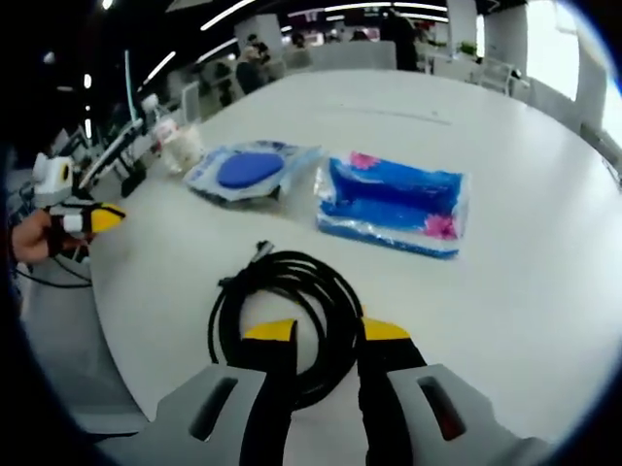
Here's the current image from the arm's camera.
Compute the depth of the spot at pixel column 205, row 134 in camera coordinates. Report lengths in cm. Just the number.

47

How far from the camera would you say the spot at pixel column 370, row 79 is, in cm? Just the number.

56

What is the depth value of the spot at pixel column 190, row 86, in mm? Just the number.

905

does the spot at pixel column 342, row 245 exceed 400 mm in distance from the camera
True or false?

false

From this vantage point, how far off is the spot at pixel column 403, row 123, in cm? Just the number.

29

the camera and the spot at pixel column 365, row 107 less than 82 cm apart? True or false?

true

